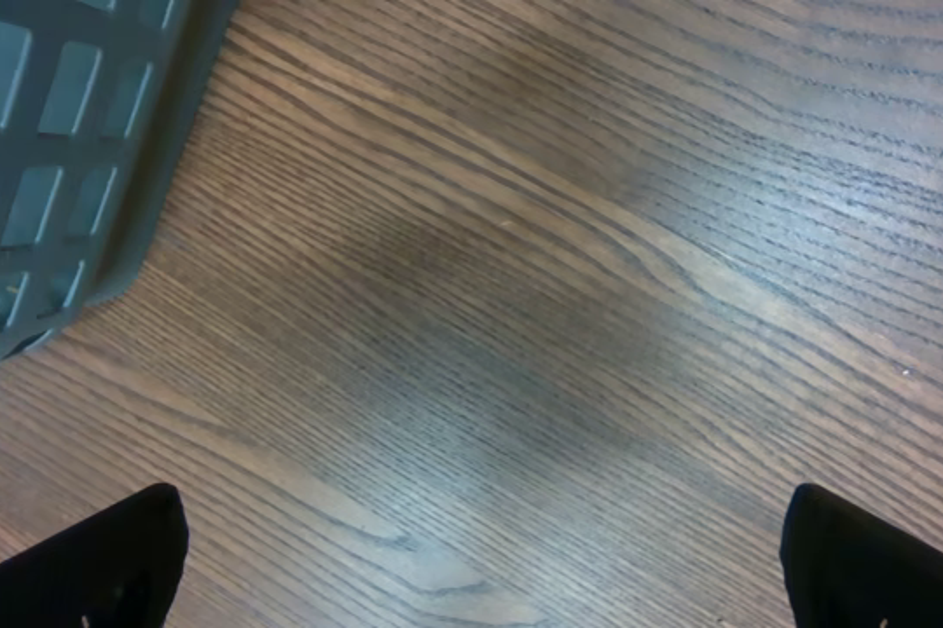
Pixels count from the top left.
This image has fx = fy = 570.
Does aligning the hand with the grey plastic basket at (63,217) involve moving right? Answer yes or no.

no

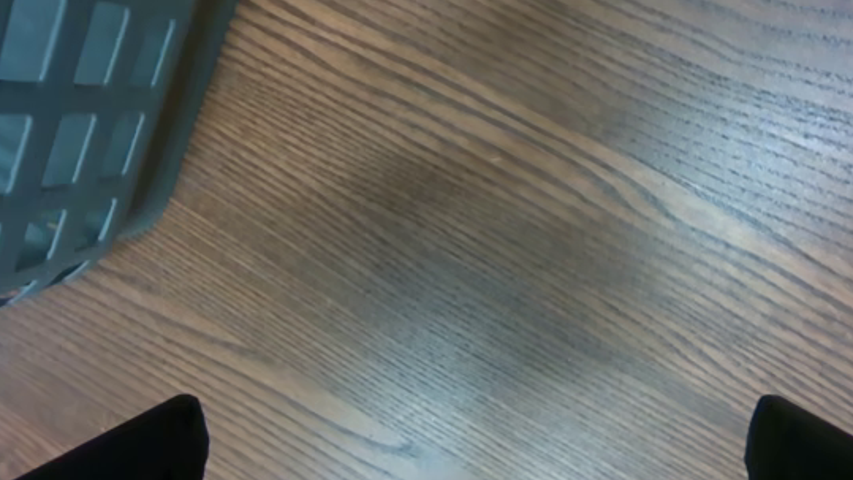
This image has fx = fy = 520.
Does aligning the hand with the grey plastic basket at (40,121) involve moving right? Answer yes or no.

no

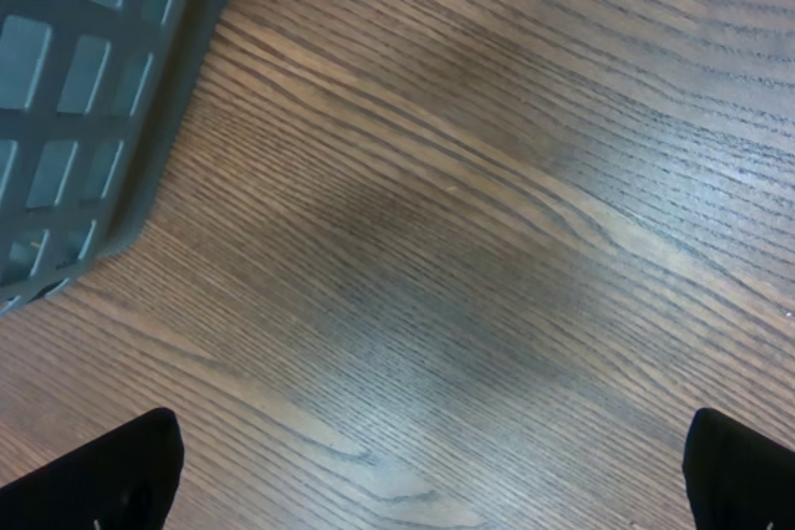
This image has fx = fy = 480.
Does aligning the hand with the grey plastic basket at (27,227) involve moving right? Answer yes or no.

no

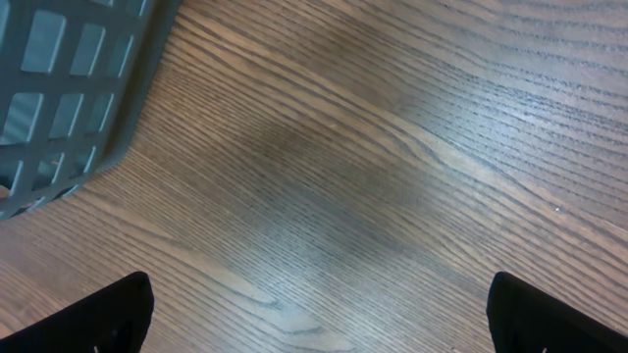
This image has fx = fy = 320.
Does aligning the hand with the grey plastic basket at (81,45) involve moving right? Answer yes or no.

no

